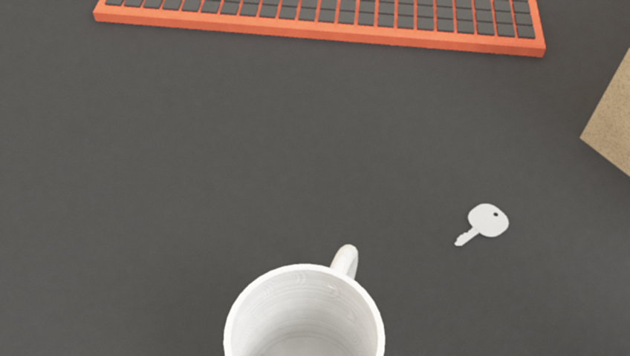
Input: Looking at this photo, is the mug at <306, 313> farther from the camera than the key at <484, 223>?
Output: No.
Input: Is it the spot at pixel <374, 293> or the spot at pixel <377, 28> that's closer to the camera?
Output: The spot at pixel <374, 293>.
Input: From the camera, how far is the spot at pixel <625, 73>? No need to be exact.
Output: Approximately 437 mm.
